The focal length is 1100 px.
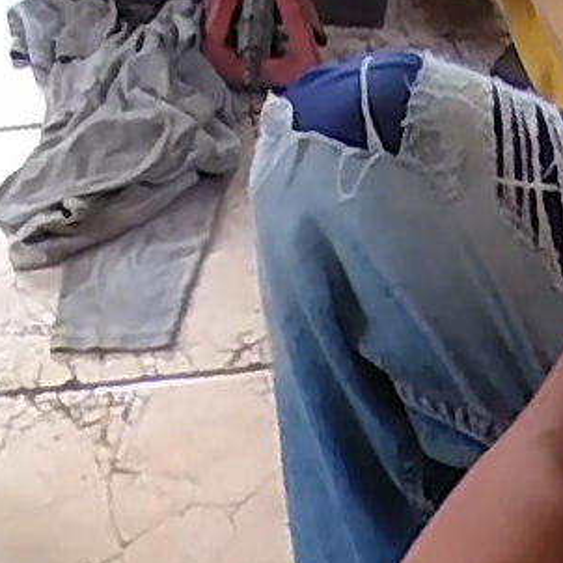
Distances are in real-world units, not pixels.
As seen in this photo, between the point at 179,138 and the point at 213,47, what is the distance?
0.424ft

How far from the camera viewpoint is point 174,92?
3.614 ft

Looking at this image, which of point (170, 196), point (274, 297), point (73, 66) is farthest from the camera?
point (73, 66)

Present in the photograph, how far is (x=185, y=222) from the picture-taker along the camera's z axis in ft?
3.413

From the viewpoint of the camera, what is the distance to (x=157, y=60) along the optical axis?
110.9 centimetres

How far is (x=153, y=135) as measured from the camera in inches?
41.07

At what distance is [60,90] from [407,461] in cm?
79.4

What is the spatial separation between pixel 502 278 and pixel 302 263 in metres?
0.082

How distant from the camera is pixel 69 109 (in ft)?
3.694

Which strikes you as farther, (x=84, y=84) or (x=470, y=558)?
(x=84, y=84)

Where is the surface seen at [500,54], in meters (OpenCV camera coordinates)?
(0.243, -0.251, 1.216)

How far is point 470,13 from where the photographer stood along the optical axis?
1.256 metres

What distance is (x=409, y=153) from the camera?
43.5 centimetres

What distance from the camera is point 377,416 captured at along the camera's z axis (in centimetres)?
46.4

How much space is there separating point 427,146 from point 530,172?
4.3 centimetres

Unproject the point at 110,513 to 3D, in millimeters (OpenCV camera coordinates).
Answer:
(-126, 171, 822)

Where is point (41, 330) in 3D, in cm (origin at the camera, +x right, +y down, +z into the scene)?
(-20.6, 4.2, 95.2)

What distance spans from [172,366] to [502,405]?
0.529m

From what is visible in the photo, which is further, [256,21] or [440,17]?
[440,17]

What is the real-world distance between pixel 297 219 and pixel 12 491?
1.541ft

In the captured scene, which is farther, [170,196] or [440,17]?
[440,17]

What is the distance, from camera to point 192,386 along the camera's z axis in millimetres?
906

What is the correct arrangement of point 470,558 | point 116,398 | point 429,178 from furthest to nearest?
1. point 116,398
2. point 429,178
3. point 470,558
